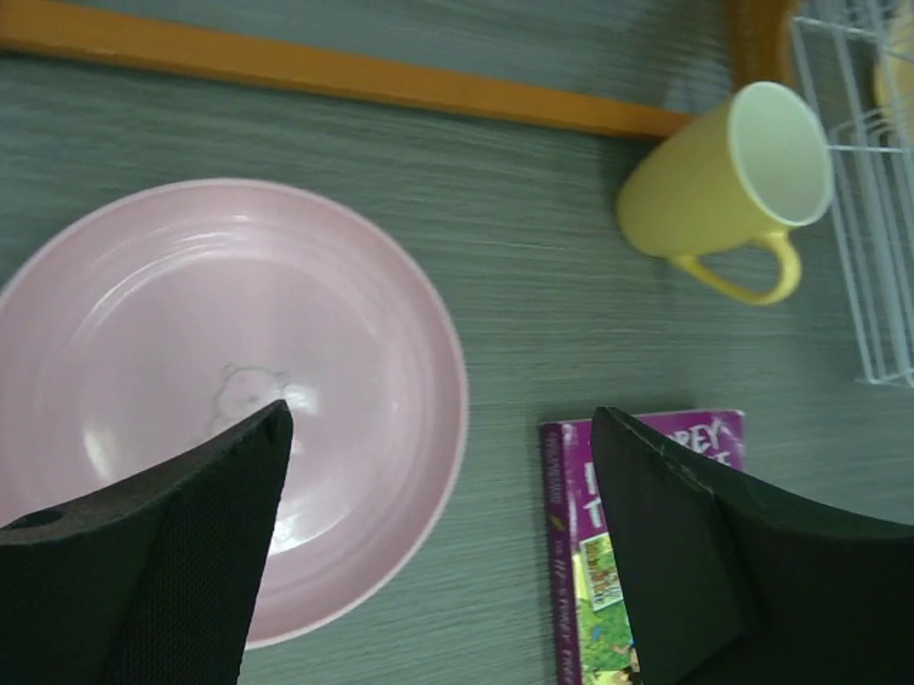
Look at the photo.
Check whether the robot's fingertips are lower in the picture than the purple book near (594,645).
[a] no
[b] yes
[a]
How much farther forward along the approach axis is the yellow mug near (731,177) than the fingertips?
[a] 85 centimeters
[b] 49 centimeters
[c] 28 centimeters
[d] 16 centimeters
[d]
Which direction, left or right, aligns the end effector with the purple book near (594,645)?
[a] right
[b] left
[a]
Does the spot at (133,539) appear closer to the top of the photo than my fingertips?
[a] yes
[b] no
[b]
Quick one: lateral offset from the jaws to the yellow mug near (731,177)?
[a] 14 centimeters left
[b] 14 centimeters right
[b]
